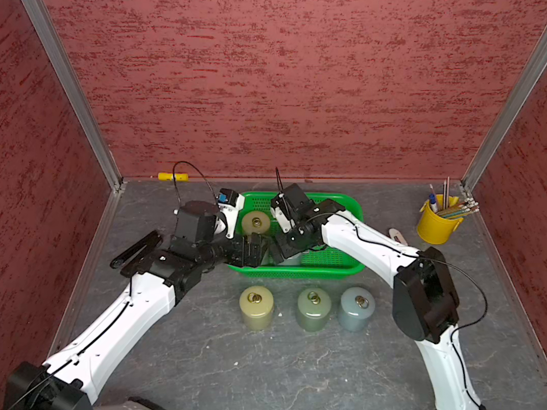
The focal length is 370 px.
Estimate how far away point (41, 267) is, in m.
0.88
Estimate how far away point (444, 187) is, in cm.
103.6
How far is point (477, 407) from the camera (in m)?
0.66
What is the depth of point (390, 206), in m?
1.18
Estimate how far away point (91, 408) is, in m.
0.42
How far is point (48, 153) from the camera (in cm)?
90.9
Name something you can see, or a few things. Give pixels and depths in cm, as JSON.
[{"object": "grey-blue tea canister", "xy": [357, 306], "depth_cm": 85.5}, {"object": "green tea canister", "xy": [314, 304], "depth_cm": 86.0}, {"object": "black tongs tool", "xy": [137, 251], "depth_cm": 102.6}, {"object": "blue pen in cup", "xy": [432, 199], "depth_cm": 102.9}, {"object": "yellow pen cup", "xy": [435, 229], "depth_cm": 103.8}]
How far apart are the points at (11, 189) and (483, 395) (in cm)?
111.8
